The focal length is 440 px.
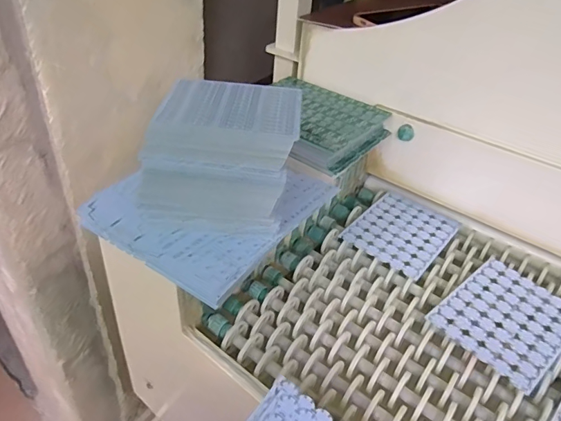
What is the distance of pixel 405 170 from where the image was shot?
70.2 centimetres

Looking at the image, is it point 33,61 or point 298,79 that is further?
point 298,79

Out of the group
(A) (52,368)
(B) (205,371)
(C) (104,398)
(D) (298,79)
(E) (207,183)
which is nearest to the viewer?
(E) (207,183)

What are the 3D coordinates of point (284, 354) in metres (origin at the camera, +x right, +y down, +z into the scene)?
(0.002, 0.158, 0.504)

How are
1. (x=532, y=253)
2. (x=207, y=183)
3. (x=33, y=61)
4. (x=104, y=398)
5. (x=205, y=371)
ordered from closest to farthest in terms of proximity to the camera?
(x=207, y=183) → (x=33, y=61) → (x=532, y=253) → (x=104, y=398) → (x=205, y=371)

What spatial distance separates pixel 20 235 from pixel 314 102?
0.531 m

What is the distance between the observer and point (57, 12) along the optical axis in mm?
576

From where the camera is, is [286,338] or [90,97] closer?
[286,338]

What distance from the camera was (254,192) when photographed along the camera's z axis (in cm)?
41.4

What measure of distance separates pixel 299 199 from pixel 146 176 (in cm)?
17.4

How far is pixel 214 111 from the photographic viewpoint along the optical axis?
415mm

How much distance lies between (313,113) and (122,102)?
1.128 feet

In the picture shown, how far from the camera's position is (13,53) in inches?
22.34

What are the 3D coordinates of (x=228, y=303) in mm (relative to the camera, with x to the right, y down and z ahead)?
(-66, 113, 548)

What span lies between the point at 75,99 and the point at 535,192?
69.2cm

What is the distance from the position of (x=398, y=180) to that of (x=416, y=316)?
232 millimetres

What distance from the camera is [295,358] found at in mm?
498

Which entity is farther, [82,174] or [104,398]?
[104,398]

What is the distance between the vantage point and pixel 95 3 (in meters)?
0.610

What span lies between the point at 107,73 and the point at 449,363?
0.630m

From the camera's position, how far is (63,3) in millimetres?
577

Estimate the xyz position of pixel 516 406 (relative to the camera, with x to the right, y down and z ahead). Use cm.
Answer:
(23.2, 19.3, 47.9)

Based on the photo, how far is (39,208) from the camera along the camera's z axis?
71.3cm
